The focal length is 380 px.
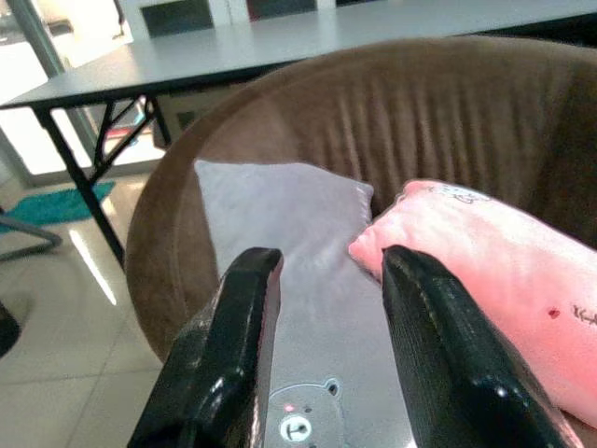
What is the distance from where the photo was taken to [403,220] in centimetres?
47.7

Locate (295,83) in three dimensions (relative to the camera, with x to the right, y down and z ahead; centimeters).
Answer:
(-1.1, -23.5, 63.6)

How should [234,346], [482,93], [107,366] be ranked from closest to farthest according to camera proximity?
[234,346], [482,93], [107,366]

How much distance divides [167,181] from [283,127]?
20.2 centimetres

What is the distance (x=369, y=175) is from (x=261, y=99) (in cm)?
21.8

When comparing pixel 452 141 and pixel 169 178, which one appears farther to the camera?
pixel 452 141

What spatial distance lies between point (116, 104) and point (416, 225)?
0.845 metres

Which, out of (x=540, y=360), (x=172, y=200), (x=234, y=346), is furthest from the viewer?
(x=172, y=200)

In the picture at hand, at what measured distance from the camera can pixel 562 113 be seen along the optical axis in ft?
1.857

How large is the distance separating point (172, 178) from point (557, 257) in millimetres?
493

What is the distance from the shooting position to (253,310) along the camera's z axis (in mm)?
68

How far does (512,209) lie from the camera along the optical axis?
508 mm

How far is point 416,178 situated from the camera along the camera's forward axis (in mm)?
637

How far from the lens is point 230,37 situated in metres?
1.026

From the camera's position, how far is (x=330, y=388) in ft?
1.171

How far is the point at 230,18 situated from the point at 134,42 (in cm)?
32.1

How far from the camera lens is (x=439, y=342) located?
2.56 inches

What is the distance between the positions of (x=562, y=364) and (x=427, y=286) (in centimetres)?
41.8

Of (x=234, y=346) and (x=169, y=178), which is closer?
(x=234, y=346)

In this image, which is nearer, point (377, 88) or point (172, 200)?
point (172, 200)

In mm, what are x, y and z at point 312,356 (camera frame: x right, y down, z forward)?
(10, 127, 367)

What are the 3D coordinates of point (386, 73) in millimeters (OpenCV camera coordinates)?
(140, -250, 629)

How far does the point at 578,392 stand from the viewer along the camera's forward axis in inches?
15.23
